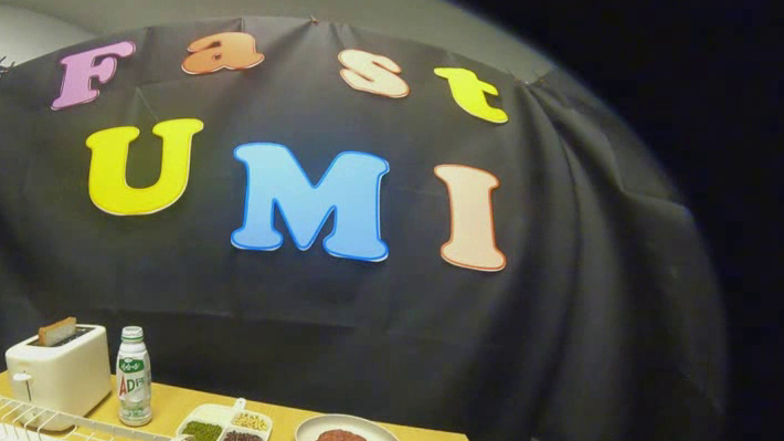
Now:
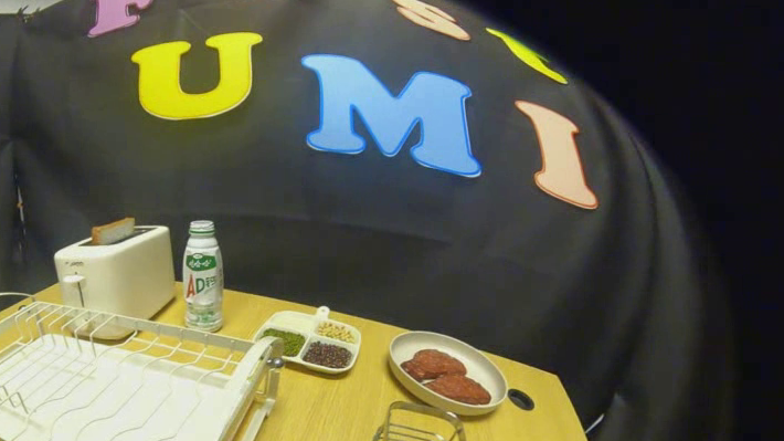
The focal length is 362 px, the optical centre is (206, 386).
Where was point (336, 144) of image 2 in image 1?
[256, 241]
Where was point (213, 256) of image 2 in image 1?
[142, 360]
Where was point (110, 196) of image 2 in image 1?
[56, 286]
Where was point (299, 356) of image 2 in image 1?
out of view
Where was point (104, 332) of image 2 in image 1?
[50, 425]
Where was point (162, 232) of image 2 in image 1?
[100, 333]
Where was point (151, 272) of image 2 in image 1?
[90, 371]
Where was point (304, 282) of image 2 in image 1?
[226, 374]
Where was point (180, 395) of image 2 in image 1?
out of view
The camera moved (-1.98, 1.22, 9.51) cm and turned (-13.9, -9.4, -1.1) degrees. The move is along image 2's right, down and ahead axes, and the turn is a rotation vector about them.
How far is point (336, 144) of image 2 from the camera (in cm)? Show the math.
Same point in image 1: (256, 241)
Lens distortion: too large to triangulate
Estimated depth ≈ 50.3 cm
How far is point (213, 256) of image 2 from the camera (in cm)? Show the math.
Same point in image 1: (142, 360)
Lens distortion: too large to triangulate
Estimated depth ≈ 49.6 cm
